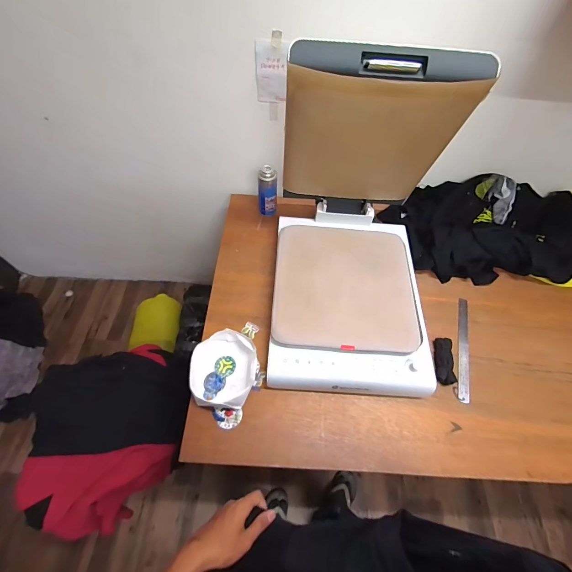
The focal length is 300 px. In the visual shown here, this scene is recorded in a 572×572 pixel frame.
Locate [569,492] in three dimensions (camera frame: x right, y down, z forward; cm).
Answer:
(132.0, 96.1, 139.7)

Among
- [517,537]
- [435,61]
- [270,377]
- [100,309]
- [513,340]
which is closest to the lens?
[435,61]

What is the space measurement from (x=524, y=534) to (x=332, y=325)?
1.448 meters

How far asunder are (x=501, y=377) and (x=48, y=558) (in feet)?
5.755

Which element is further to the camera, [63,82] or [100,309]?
[100,309]

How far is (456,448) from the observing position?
2.479ft

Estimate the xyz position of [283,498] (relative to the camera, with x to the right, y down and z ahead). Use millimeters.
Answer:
(-11, 927, 1313)

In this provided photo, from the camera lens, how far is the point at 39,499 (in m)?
0.782

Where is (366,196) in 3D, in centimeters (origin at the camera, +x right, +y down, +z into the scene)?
(24.9, -27.8, 93.2)

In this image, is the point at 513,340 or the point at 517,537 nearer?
the point at 513,340

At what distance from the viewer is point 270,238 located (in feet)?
3.456

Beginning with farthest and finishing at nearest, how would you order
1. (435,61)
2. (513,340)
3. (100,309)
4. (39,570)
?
(100,309)
(39,570)
(513,340)
(435,61)

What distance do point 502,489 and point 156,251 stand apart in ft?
7.180

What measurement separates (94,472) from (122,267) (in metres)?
1.294

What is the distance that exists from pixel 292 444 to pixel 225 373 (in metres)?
0.243

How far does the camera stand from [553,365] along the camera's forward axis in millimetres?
855

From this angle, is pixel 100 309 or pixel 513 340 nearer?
pixel 513 340

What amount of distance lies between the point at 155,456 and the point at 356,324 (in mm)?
685

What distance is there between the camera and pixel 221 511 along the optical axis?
1.621 feet

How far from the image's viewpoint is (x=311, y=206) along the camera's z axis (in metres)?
1.101

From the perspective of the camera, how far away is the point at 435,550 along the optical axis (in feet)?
1.084

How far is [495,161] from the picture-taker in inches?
39.55

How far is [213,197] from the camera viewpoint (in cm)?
185.3
